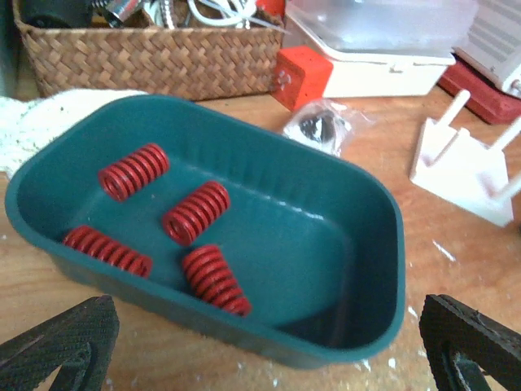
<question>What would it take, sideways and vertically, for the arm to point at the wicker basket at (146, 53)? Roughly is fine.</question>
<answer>left: 12 cm, then up: 7 cm</answer>
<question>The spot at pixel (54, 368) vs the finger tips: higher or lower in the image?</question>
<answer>lower</answer>
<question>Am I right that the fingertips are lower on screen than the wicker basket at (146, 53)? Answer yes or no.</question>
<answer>yes</answer>
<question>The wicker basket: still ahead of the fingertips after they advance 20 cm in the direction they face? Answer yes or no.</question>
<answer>yes</answer>
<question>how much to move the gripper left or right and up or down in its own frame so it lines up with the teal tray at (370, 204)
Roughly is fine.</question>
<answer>right: 8 cm, then down: 5 cm</answer>
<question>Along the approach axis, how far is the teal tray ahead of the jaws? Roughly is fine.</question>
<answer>around 16 cm</answer>
